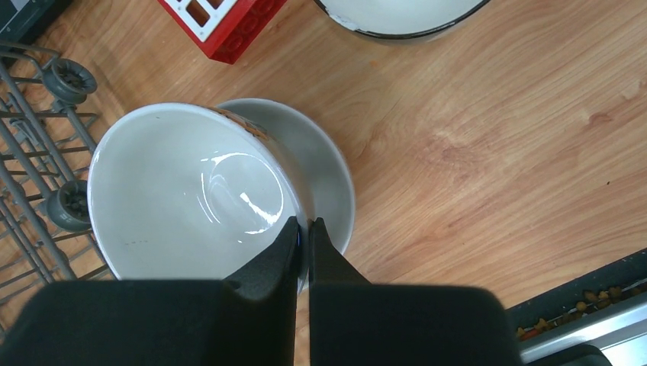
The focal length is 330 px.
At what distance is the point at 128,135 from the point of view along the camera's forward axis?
0.149 meters

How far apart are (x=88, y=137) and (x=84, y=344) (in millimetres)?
271

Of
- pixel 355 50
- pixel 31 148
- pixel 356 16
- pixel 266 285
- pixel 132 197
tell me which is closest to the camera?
pixel 266 285

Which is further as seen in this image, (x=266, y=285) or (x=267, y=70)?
(x=267, y=70)

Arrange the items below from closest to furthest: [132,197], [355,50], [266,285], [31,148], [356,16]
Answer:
1. [266,285]
2. [132,197]
3. [356,16]
4. [355,50]
5. [31,148]

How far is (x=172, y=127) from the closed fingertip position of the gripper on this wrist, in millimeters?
79

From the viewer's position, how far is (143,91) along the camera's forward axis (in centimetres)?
26.3

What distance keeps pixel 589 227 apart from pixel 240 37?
25.8 cm

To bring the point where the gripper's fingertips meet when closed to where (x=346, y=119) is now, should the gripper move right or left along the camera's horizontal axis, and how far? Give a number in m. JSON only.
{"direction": "right", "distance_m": 0.024}

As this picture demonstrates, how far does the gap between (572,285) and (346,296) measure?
0.912ft

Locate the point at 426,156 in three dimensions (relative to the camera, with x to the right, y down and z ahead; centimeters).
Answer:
(7.1, -1.6, 22.2)

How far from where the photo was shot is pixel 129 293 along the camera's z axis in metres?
0.033

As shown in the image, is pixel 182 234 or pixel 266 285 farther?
pixel 182 234

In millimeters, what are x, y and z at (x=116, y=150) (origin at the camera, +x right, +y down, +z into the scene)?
(-96, -14, 154)

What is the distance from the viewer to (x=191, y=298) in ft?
0.107

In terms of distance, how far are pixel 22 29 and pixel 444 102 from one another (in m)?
0.321

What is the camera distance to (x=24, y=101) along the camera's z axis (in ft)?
0.717

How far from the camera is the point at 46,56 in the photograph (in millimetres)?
278

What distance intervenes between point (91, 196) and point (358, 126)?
161 millimetres

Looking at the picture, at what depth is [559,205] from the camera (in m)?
0.208

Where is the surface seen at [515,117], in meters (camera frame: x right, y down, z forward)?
(0.122, -0.040, 0.204)

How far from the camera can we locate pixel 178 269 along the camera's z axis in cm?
18.2

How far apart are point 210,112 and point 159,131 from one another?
4.4cm

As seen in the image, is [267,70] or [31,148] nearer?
[267,70]

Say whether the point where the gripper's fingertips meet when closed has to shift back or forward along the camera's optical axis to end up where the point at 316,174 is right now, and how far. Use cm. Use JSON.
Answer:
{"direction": "forward", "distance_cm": 5.9}

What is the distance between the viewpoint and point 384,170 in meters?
0.230

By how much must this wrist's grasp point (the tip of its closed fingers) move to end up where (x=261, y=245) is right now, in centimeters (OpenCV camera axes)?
(-2.9, 1.9, 4.7)
